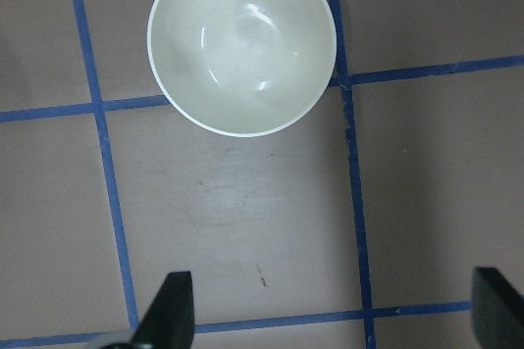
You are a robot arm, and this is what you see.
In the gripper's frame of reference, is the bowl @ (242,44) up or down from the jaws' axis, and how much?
9.3 cm up
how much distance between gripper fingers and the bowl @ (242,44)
~30.5 cm
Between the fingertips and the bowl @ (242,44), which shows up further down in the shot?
the fingertips
